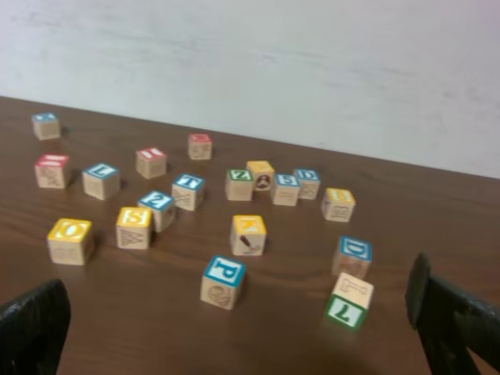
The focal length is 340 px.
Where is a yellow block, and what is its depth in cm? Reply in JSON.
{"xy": [69, 230], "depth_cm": 30.4}
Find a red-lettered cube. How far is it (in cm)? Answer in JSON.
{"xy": [53, 170], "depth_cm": 39.3}
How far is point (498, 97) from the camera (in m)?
0.542
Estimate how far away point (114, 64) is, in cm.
57.7
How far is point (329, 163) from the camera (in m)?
0.573
